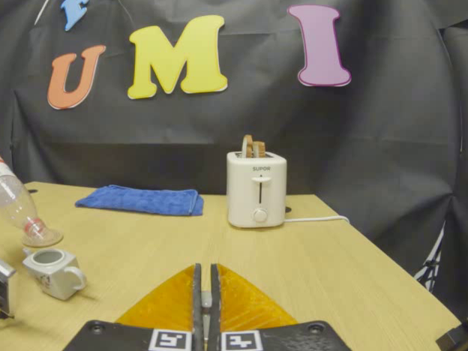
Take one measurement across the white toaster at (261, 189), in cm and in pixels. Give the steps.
Physical span ≈ 12.3 cm
Opposite edges: (226, 189), (285, 189)
Apparent span = 285 - 226 = 59 px
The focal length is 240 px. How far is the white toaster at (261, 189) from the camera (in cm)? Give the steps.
Distance from the camera = focal length * physical span / apparent span = 240 * 12.3 / 59 = 50.0 cm
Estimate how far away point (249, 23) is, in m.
0.62
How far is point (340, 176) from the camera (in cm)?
63.4
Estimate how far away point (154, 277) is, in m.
0.30
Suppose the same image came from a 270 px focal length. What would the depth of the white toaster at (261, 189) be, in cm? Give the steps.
Distance from the camera = focal length * physical span / apparent span = 270 * 12.3 / 59 = 56.3 cm
